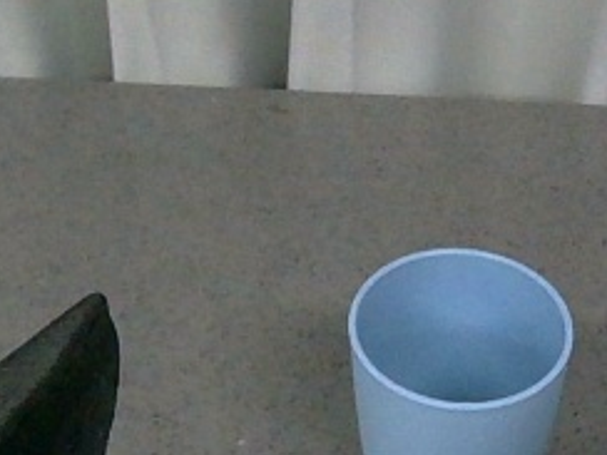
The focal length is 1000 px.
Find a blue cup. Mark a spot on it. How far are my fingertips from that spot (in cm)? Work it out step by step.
Where the fingertips would meet: pixel (514, 330), depth ≈ 10.2 cm
Blue cup: pixel (458, 329), depth ≈ 39.2 cm
Ahead = object depth − fingertip depth = 39.2 − 10.2 = 29.0 cm
Right of the fingertips ≈ 0.4 cm
Down from the fingertips ≈ 6.1 cm
Total distance = √(ahead² + right² + down²) = √(29.0² + 0.4² + 6.1²) = 29.6 cm
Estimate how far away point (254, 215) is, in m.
0.564
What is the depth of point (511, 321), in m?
0.379
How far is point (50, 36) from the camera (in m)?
0.689
